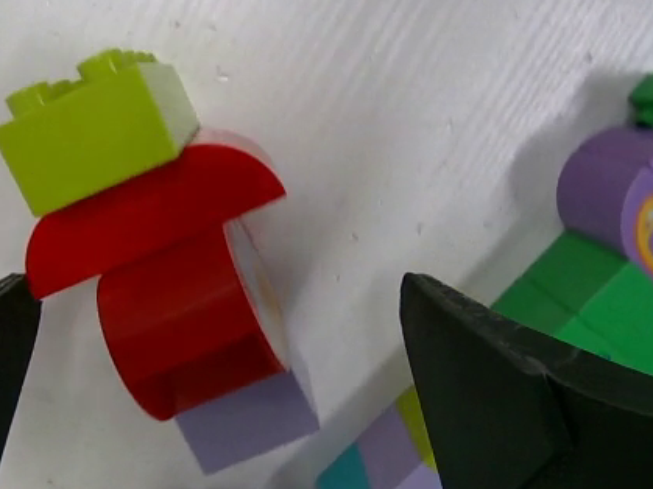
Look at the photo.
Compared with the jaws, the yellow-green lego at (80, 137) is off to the left.
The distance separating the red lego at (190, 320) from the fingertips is 0.023m.
